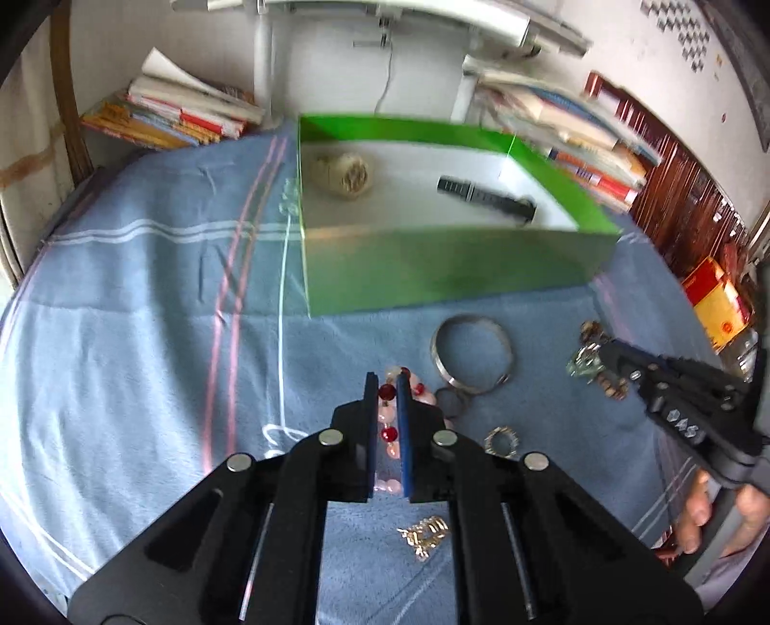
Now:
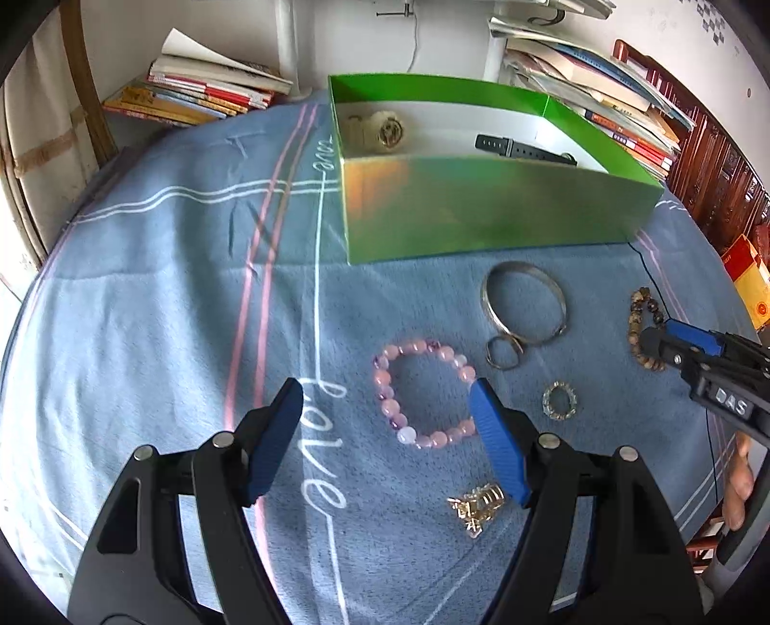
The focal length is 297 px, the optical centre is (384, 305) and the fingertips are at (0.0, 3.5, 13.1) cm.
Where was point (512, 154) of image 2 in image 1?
[472, 199]
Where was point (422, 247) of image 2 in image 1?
[378, 300]
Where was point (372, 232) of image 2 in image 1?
[331, 288]
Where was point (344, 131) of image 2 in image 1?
[310, 174]
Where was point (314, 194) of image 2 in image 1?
[278, 241]
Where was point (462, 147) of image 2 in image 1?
[424, 192]
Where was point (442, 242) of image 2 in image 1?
[397, 296]
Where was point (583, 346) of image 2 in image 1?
[528, 393]
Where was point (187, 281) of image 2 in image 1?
[161, 326]
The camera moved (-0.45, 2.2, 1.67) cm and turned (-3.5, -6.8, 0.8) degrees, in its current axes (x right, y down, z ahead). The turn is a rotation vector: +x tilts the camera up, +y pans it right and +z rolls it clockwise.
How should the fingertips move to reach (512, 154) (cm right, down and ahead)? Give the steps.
Match in image 1: (472, 199)
Lens distortion: too large to triangulate
Depth ≈ 25.6 cm
Right of the camera ≈ 13.1 cm
Down from the camera ≈ -15.5 cm
From the fingertips = (right, down, depth) - fingertips = (13.1, -15.5, 25.6) - (0.0, 3.5, 13.1) = (13.1, -19.0, 12.5) cm
Would closing now pinch that exact spot? no
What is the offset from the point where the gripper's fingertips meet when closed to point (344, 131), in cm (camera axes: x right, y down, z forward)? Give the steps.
Match in image 1: (310, 174)
Lens distortion: too large to triangulate
Depth ≈ 24.6 cm
Right of the camera ≈ -3.8 cm
Down from the camera ≈ -16.6 cm
From the fingertips = (right, down, depth) - fingertips = (-3.8, -16.6, 24.6) - (0.0, 3.5, 13.1) = (-3.8, -20.1, 11.5) cm
Would closing now pinch that exact spot? no
